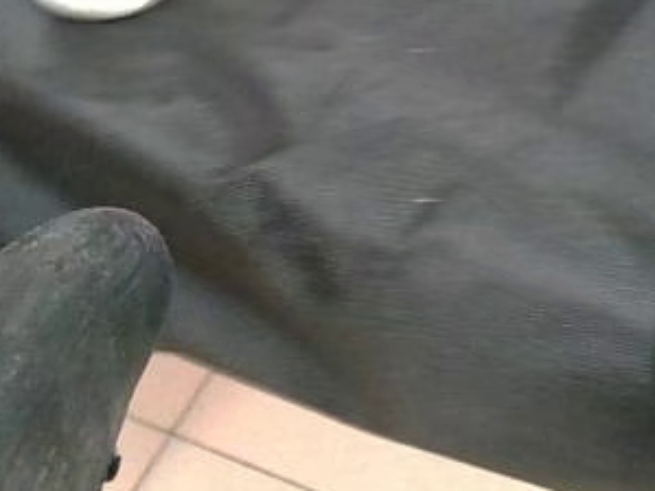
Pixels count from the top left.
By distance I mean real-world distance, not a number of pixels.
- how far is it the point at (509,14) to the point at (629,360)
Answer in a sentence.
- The actual distance between the point at (509,14) and the point at (629,360) is close to 0.079 metres.
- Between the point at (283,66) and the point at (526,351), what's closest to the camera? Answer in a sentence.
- Between the point at (283,66) and the point at (526,351), the lens is nearest to the point at (526,351).
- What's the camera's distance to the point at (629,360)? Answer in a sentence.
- The point at (629,360) has a depth from the camera of 0.121 metres.
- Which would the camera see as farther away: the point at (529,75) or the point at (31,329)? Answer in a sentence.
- Of the point at (529,75) and the point at (31,329), the more distant from the viewpoint is the point at (529,75).
